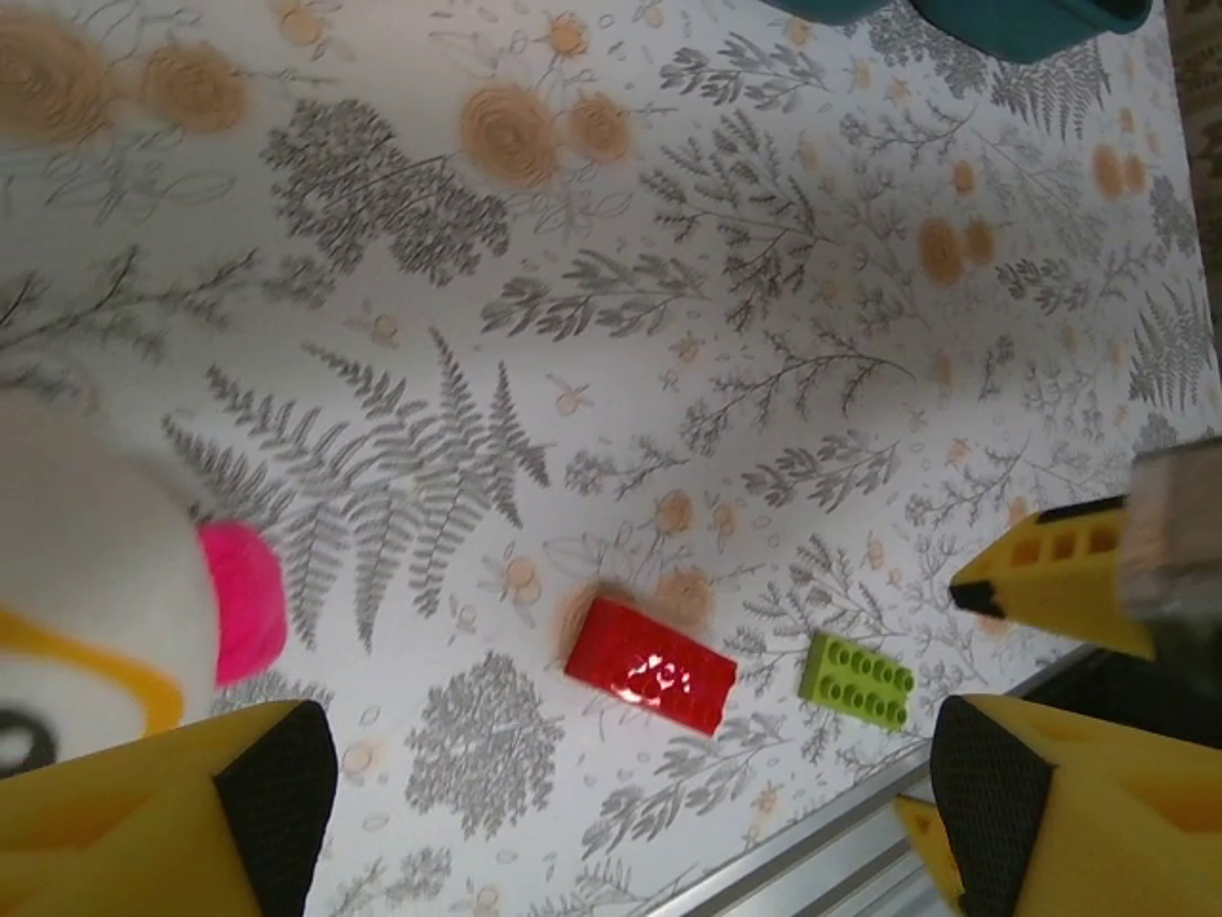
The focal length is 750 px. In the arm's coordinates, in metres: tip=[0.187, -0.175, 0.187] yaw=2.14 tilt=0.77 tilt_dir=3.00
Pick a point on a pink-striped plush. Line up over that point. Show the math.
Pink-striped plush: pixel (115, 593)
Going straight down, the gripper lands at: (341, 615)
Gap right in the picture ≈ -0.060 m
Gap up in the picture ≈ 0.014 m
Picture right, in the arm's axes = (cos(yaw), sin(yaw)) = (cos(2.14), sin(2.14)) = (-0.539, 0.842)
Picture up, in the arm's axes = (-sin(yaw), cos(yaw)) = (-0.842, -0.539)
Move = gap right × picture right + gap up × picture up = -0.060 × (-0.539, 0.842) + 0.014 × (-0.842, -0.539) = (0.021, -0.058) m
Goal = tip + move = (0.187, -0.175) + (0.021, -0.058) = (0.208, -0.233) m
Distance to move = √(0.021² + (-0.058)²) = 0.062 m
Lined up before moving (within 0.02 m)? 0.062 ≥ 0.02, so no
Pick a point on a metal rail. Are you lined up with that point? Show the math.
Metal rail: pixel (821, 860)
Going straight down, the gripper lands at: (341, 615)
Gap right in the picture ≈ 0.218 m
Gap up in the picture ≈ -0.127 m
Picture right, in the arm's axes = (cos(yaw), sin(yaw)) = (cos(2.14), sin(2.14)) = (-0.539, 0.842)
Picture up, in the arm's axes = (-sin(yaw), cos(yaw)) = (-0.842, -0.539)
Move = gap right × picture right + gap up × picture up = 0.218 × (-0.539, 0.842) + (-0.127) × (-0.842, -0.539) = (-0.011, 0.252) m
Goal = tip + move = (0.187, -0.175) + (-0.011, 0.252) = (0.176, 0.077) m
Distance to move = √((-0.011)² + 0.252²) = 0.252 m
Lined up (within 0.02 m)? 0.252 ≥ 0.02, so no
